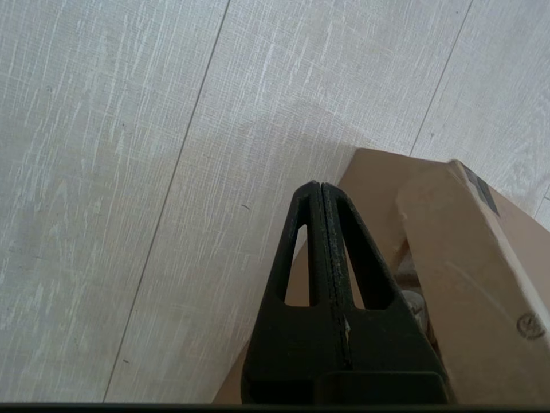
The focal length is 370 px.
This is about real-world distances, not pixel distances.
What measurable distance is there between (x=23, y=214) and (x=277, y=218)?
19.6cm

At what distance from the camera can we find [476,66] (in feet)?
1.14

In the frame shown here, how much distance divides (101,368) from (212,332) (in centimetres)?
9.8

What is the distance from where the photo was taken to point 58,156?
271mm

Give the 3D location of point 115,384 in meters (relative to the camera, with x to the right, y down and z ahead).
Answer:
(-0.142, 0.158, 0.328)

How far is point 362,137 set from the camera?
337 millimetres

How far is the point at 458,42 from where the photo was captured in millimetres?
336

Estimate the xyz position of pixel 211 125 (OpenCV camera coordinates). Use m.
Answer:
(-0.051, -0.065, 0.296)

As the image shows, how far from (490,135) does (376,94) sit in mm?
139

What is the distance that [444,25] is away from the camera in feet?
1.08

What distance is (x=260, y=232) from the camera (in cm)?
33.2

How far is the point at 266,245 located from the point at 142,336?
135 millimetres

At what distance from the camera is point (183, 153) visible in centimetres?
29.5

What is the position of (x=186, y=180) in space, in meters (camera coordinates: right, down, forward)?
(-0.072, -0.021, 0.302)

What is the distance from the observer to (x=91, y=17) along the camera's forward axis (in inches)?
10.03

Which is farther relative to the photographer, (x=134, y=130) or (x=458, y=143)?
(x=458, y=143)

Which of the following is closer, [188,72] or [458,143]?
[188,72]

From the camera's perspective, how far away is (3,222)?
0.888 ft

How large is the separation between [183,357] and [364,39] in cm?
32.8

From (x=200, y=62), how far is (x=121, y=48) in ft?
0.18
